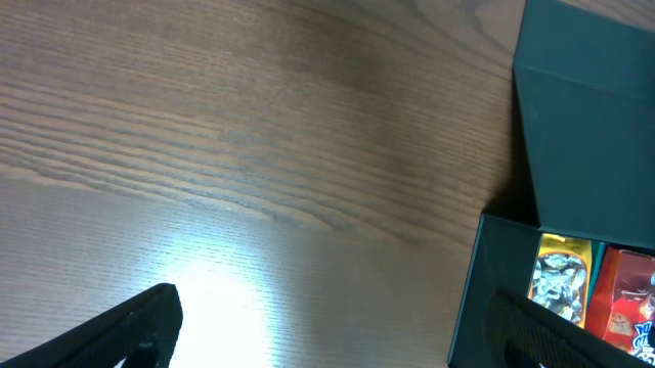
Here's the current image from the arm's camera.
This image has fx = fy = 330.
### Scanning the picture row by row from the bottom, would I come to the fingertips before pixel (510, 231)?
Yes.

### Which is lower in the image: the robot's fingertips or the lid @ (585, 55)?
The robot's fingertips.

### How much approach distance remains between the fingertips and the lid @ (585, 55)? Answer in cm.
32.9 cm.

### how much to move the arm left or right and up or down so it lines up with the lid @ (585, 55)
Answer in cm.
Right by 29.0 cm and up by 4.0 cm.

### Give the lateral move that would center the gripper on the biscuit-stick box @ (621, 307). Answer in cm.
Right by 28.8 cm.

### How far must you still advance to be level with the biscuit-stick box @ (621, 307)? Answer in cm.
16.9 cm.

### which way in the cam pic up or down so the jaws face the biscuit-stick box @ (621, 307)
Down.

